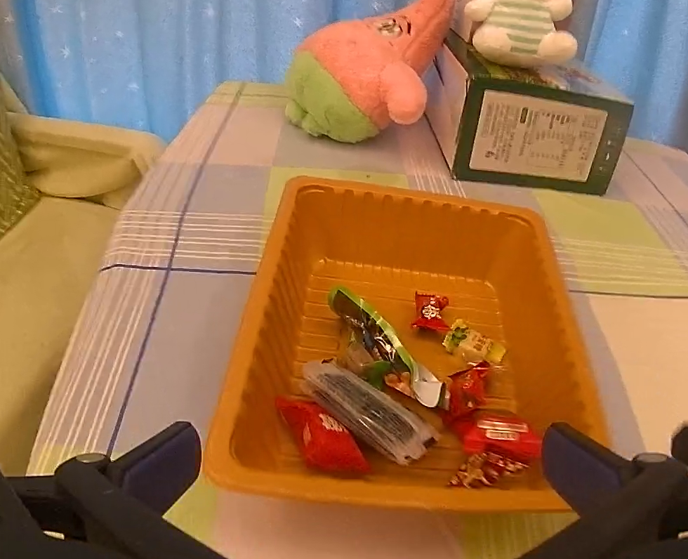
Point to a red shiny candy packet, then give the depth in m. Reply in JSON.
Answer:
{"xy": [321, 435], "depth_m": 0.290}

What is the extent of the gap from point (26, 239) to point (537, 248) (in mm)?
1008

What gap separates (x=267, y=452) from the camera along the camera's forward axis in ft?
0.960

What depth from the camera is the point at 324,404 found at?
0.313 metres

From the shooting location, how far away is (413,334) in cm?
39.6

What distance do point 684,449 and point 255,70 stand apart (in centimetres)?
96.3

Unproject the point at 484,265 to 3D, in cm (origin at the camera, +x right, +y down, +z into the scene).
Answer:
(12.1, -1.2, 44.4)

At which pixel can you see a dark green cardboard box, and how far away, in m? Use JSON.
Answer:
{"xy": [541, 137], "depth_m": 0.546}

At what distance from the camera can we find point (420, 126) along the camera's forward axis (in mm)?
677

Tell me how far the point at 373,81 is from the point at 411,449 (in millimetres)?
422

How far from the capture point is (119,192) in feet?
3.477

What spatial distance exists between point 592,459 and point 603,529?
0.038m

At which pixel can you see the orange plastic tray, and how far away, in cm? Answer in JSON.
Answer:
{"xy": [246, 333], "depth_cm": 29.8}

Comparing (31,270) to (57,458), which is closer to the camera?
(57,458)

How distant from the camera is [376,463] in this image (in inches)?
12.02

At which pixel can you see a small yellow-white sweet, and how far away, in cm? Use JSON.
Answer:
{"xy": [474, 344], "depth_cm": 37.6}

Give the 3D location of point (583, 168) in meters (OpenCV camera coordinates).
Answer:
(0.283, -0.134, 0.569)

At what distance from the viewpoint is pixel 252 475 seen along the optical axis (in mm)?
232

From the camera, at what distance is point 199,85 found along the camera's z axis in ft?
3.403

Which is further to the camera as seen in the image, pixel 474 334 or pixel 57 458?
pixel 474 334

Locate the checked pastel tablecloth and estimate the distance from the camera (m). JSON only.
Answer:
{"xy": [667, 305], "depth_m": 0.449}

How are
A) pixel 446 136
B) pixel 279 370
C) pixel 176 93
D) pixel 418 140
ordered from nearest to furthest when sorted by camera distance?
1. pixel 279 370
2. pixel 446 136
3. pixel 418 140
4. pixel 176 93
